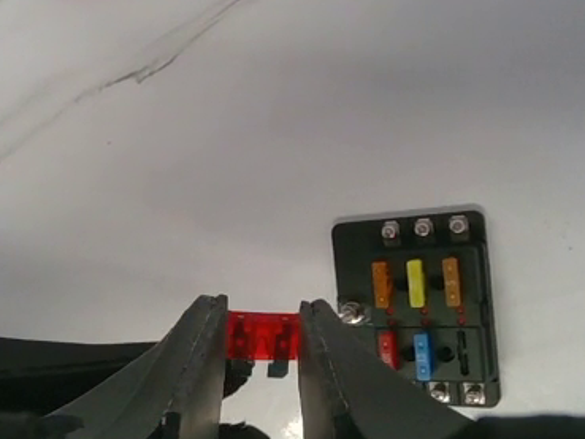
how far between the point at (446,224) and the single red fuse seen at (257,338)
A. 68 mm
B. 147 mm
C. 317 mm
B. 147 mm

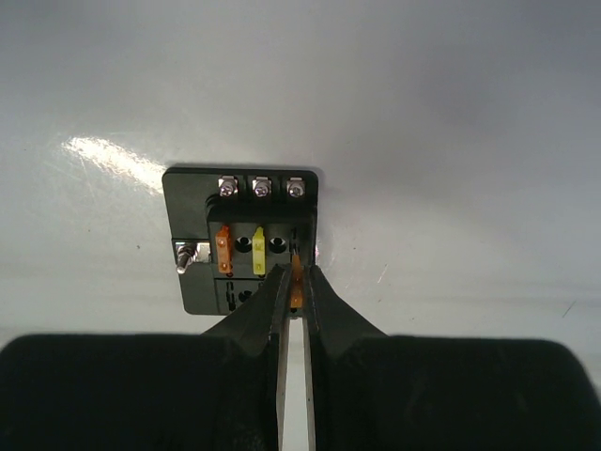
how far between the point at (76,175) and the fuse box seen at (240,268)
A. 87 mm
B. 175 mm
A. 87 mm

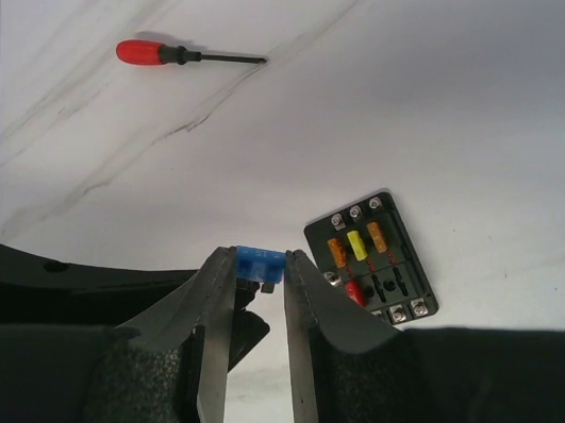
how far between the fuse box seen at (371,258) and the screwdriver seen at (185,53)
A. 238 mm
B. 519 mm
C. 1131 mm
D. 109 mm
A. 238 mm

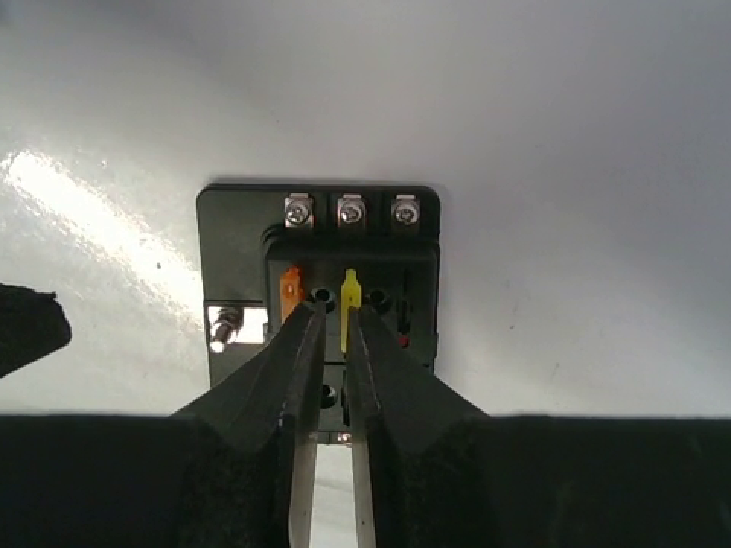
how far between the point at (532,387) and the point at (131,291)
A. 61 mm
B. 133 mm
B. 133 mm

